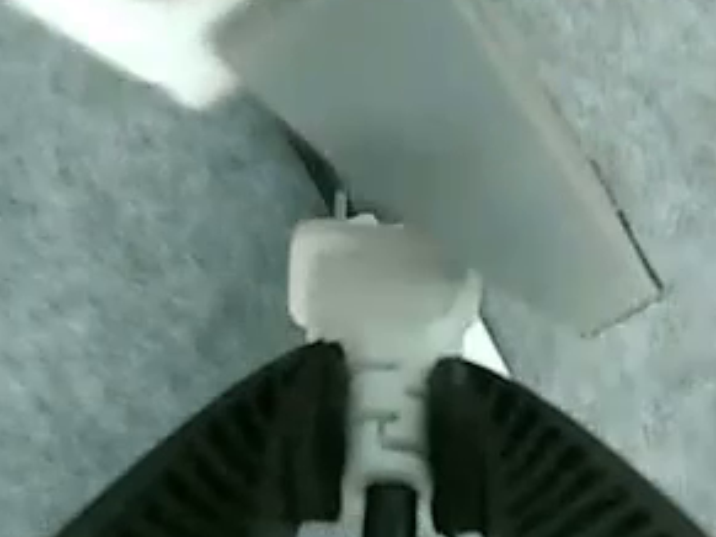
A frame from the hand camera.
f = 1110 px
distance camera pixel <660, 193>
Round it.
The camera is 27 centimetres from pixel <660, 193>.
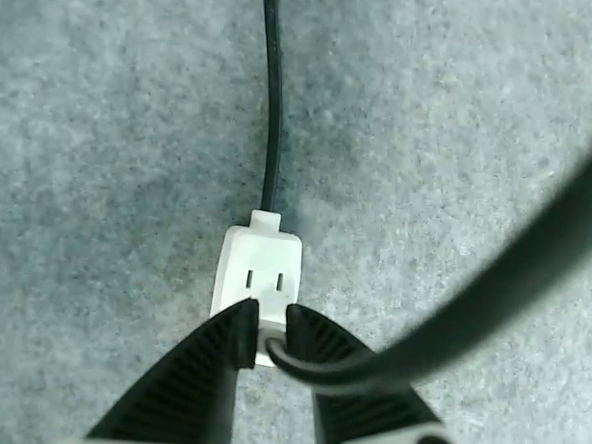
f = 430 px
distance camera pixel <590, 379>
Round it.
The camera is 27 centimetres from pixel <590, 379>.
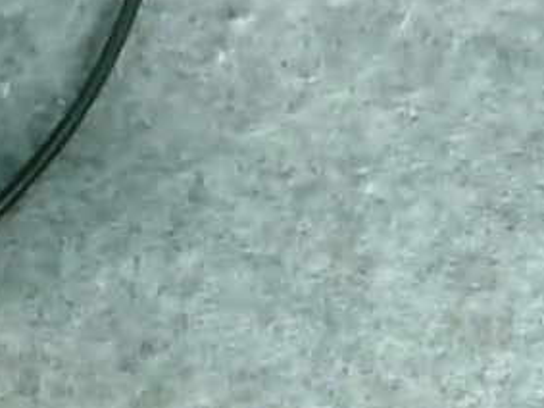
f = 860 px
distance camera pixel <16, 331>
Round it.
The camera is 20 centimetres from pixel <16, 331>.
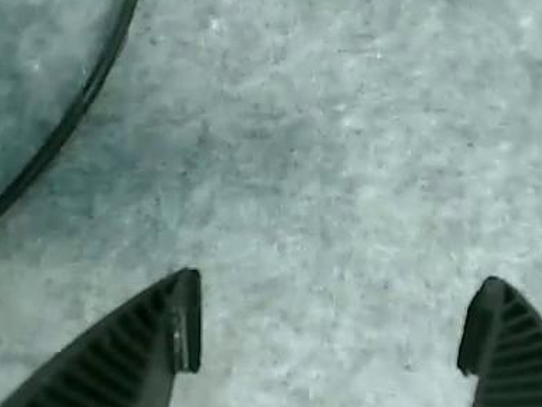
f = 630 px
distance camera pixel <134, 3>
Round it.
The camera is 17 centimetres from pixel <134, 3>.
